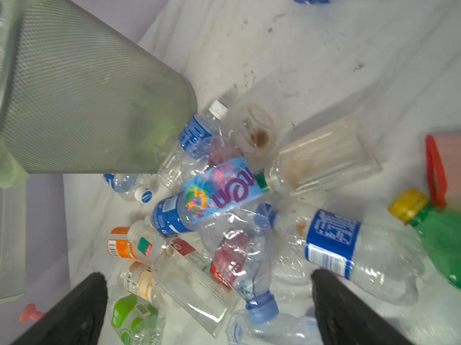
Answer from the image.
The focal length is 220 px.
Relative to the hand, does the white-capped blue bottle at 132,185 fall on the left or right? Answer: Left.
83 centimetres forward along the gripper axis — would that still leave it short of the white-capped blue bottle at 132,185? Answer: No.
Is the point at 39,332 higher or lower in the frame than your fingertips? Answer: Lower.
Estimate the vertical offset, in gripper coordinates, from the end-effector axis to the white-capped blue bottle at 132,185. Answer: Down 18.5 centimetres.
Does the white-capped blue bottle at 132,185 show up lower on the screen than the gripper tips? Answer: No.
